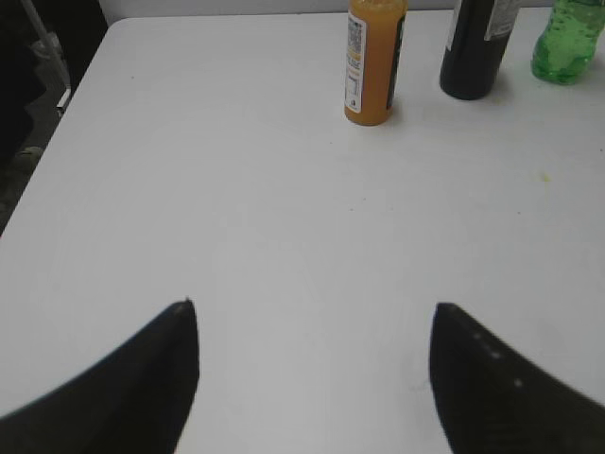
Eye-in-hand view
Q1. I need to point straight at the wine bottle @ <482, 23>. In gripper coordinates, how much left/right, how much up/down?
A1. Move 16.7 cm right and 8.3 cm up.

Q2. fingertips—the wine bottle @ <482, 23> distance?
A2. I'd put it at 42.9 cm.

